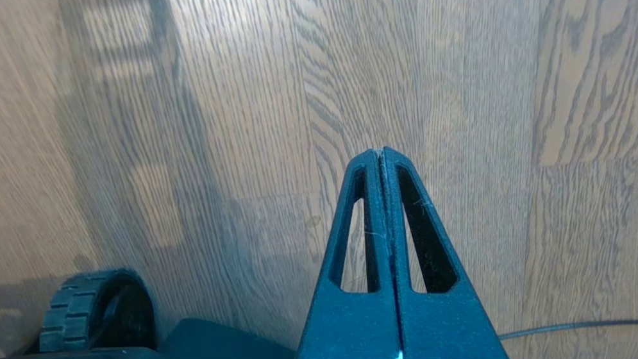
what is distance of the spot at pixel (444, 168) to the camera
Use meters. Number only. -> 0.48
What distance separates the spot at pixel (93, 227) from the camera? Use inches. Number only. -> 22
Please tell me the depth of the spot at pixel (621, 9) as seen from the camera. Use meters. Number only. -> 0.40
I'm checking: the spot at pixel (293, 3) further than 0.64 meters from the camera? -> no
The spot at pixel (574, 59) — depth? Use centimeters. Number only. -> 42
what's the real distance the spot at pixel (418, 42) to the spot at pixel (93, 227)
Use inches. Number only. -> 18
